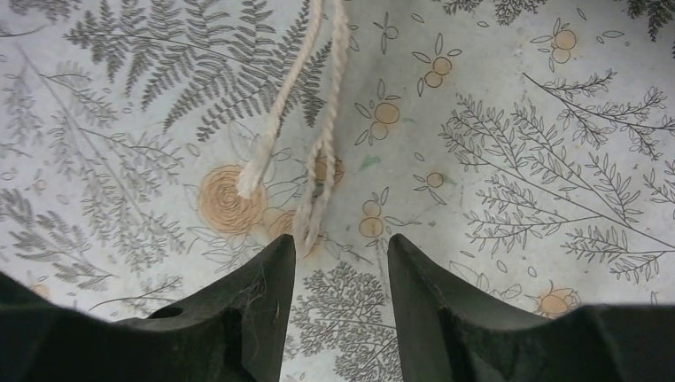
> Tell me the distance from the camera to the spot at pixel x=255, y=301. (Unit: cm)
about 8.6 cm
> Tell me the distance from the camera to the spot at pixel x=634, y=23. (Unit: cm)
about 18.3 cm
> Tell me the distance from the camera to the spot at pixel x=533, y=294. (Unit: cm)
about 19.7 cm
> Tell me the distance from the camera to the spot at pixel x=50, y=122. (Unit: cm)
about 22.9 cm
> Tell me the distance from the camera to the spot at pixel x=47, y=31. (Unit: cm)
about 22.6 cm
> Tell me the distance from the camera to the spot at pixel x=655, y=105. (Unit: cm)
about 18.4 cm
